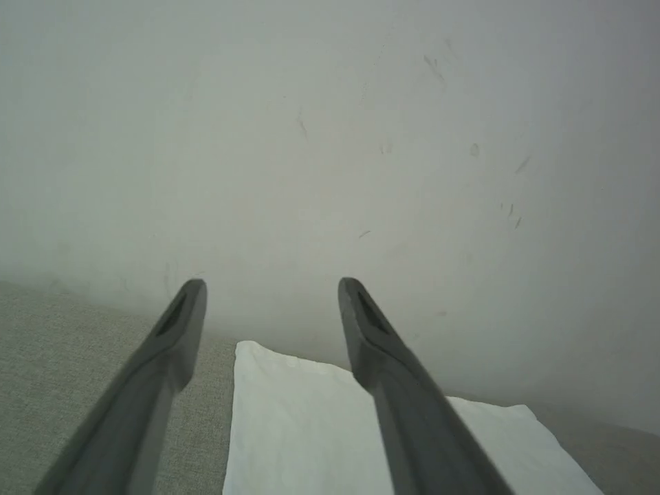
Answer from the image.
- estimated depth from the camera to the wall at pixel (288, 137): 0.378 metres.
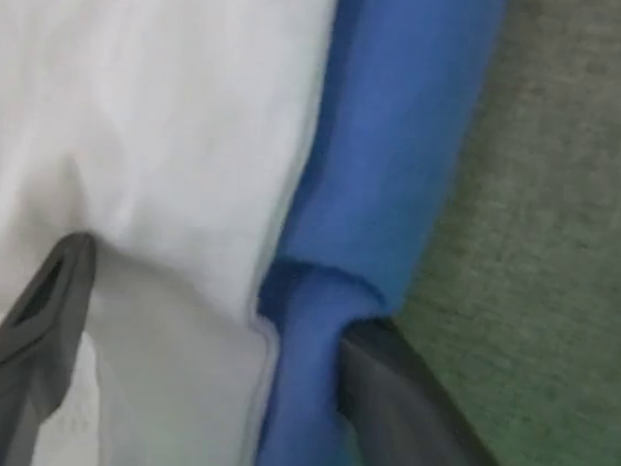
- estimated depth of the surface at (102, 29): 0.093 metres.
